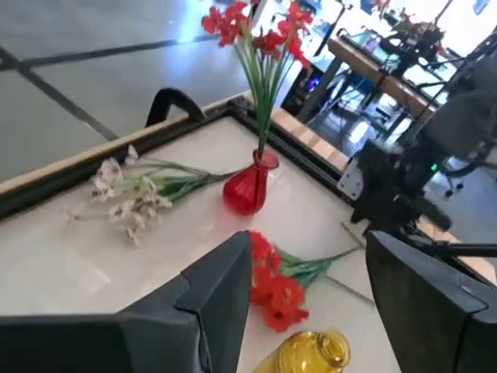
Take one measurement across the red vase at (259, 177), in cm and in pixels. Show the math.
Actual size ~ 10.5 cm
Edge pixels: (232, 208), (277, 158)
Size in pixels = sqrt((277 - 232)**2 + (208 - 158)**2) = 67 px
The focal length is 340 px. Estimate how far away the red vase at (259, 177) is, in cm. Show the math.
Depth = focal length * actual size / size in pixels = 340 * 10.5 / 67 = 53.3 cm
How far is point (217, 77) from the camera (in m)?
2.877
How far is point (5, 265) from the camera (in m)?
0.330
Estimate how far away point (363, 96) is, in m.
3.500
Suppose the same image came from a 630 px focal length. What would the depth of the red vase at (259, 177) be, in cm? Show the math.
Depth = focal length * actual size / size in pixels = 630 * 10.5 / 67 = 98.7 cm
